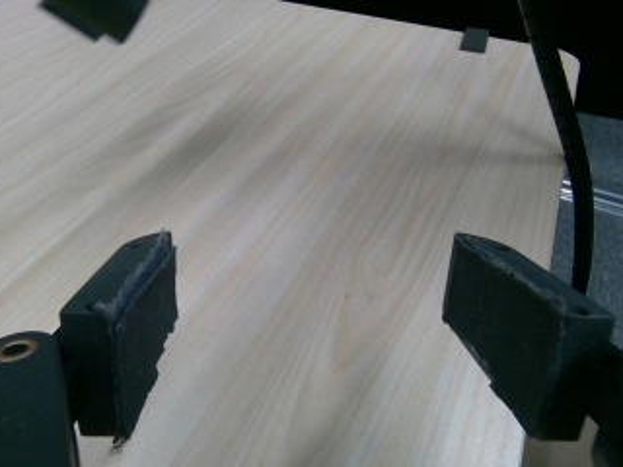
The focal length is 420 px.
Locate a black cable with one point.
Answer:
[561, 125]

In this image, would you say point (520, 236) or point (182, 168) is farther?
point (182, 168)

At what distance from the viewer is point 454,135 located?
28.7cm

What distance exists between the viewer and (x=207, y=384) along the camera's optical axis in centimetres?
16.5

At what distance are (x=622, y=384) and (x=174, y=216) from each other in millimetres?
203

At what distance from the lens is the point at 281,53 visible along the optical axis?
364 millimetres

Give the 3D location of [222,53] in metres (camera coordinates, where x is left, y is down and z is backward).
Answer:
(0.078, -0.157, -0.362)

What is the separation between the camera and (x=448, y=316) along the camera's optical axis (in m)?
0.109

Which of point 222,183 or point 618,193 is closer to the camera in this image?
point 222,183

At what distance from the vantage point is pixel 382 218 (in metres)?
0.232

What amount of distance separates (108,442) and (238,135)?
0.643 feet

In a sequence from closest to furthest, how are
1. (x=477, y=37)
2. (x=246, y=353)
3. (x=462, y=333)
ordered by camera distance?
(x=462, y=333), (x=246, y=353), (x=477, y=37)

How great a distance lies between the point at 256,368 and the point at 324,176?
0.126 m

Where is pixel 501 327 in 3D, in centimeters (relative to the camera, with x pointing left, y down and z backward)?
(-3.7, 1.9, -8.7)

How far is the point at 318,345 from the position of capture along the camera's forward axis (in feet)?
0.589

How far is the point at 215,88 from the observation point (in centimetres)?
32.1

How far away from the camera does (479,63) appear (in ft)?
1.179

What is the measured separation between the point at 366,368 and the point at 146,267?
0.119 meters
